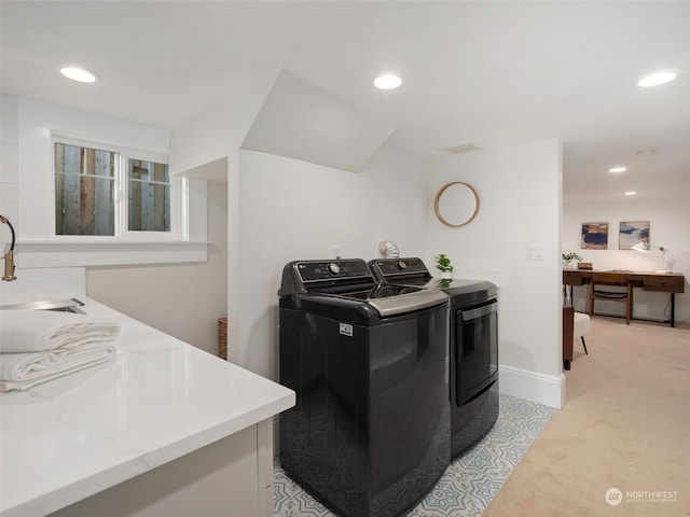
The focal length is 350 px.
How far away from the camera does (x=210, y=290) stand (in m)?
2.80

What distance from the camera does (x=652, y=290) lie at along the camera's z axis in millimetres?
5285

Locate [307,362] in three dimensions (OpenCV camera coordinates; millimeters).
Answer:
(-182, 508, 1715)

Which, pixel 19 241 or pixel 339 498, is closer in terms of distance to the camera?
pixel 339 498

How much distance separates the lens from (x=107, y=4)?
1.22m

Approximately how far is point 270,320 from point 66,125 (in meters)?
1.70

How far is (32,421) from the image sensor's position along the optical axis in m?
0.69

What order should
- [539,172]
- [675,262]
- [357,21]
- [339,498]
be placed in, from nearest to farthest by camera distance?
[357,21]
[339,498]
[539,172]
[675,262]

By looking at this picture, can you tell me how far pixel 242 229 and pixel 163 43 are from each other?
2.89 feet

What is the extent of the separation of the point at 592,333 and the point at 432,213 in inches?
131

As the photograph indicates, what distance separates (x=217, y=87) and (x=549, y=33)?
5.06 ft

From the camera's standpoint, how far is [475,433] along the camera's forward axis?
2098 millimetres

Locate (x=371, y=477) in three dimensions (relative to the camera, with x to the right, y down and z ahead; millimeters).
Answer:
(108, 896, 1433)

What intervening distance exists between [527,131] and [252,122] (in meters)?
1.90

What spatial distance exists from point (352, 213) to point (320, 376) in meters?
1.29

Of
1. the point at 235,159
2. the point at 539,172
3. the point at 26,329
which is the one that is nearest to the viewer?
the point at 26,329

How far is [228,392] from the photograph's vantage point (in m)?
0.83

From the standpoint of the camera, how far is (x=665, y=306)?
5.55m

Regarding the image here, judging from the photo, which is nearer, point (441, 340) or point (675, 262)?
point (441, 340)

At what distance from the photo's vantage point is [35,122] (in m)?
2.02

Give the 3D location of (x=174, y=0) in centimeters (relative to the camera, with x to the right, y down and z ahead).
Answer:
(-58, -87, 119)

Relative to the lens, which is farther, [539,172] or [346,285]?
[539,172]

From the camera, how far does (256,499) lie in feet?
2.68
